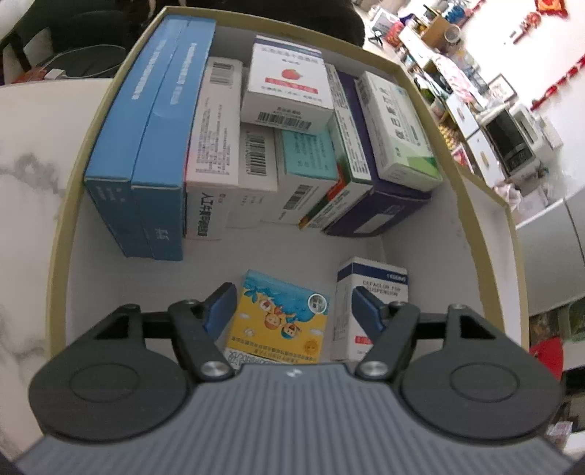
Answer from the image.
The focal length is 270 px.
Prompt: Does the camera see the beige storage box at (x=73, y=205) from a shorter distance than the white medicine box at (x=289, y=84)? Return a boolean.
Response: True

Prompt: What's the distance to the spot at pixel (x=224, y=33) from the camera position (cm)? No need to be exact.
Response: 18 cm

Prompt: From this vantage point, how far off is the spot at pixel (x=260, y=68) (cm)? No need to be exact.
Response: 16 cm

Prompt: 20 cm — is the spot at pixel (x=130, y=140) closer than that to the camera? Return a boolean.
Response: True

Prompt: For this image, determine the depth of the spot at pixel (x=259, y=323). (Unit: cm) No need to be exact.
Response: 17 cm

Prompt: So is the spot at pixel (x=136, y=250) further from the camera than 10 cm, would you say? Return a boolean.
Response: True

